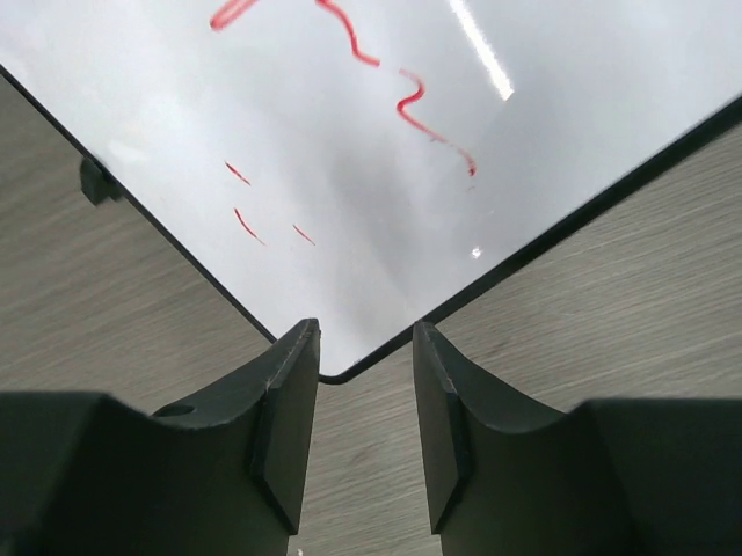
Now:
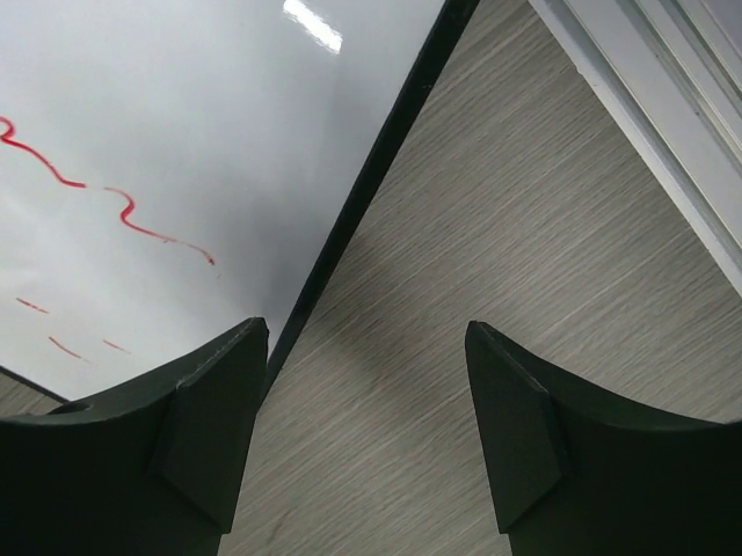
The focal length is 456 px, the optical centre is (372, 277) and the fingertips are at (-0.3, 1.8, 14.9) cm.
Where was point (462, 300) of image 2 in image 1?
[614, 292]
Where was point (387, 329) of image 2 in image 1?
[530, 299]
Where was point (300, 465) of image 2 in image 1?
[401, 403]
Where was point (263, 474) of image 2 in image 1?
[363, 401]
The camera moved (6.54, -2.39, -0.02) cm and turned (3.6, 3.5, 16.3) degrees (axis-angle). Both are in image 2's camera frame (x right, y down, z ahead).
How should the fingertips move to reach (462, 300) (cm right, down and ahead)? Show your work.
Same point in image 1: (614, 292)
Lens distortion: small
Without the rotation = (614, 292) rotated by (-3.6, -3.5, -16.3) degrees = (578, 257)
Disparity in x = 578 − 462 = 116 px
Pixels from centre = 578 − 372 = 206 px
Depth = (focal length × move right − pixels from centre × move ahead) ÷ disparity = (456 × 6.54 − 206 × (-0.02)) ÷ 116 = (2982.24 − (-4.12)) ÷ 116 = 2986.36 ÷ 116 = 25.7 cm
Right of the camera = (x − centre x) × depth ÷ focal length = (462 − 372) × 25.7 ÷ 456 = 5.1 cm
Down from the camera = (y − centre y) × depth ÷ focal length = (300 − 277) × 25.7 ÷ 456 = 1.3 cm
Offset = (right, down, depth) − fingertips = (5.1, 1.3, 25.7) − (-0.3, 1.8, 14.9) = (5.4, -0.5, 10.8) cm
Between the fingers? no
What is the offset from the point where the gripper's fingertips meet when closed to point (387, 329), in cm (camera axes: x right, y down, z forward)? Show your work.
Same point in image 1: (530, 299)
Lens distortion: small
Without the rotation = (530, 299) rotated by (-3.6, -3.5, -16.3) degrees = (504, 286)
Disparity in x = 504 − 387 = 117 px
Pixels from centre = 504 − 372 = 132 px
Depth = (focal length × move right − pixels from centre × move ahead) ÷ disparity = (456 × 6.54 − 132 × (-0.02)) ÷ 117 = (2982.24 − (-2.64)) ÷ 117 = 2984.88 ÷ 117 = 25.5 cm
Right of the camera = (x − centre x) × depth ÷ focal length = (387 − 372) × 25.5 ÷ 456 = 0.8 cm
Down from the camera = (y − centre y) × depth ÷ focal length = (329 − 277) × 25.5 ÷ 456 = 2.9 cm
Offset = (right, down, depth) − fingertips = (0.8, 2.9, 25.5) − (-0.3, 1.8, 14.9) = (1.1, 1.1, 10.6) cm
Between the fingers? no
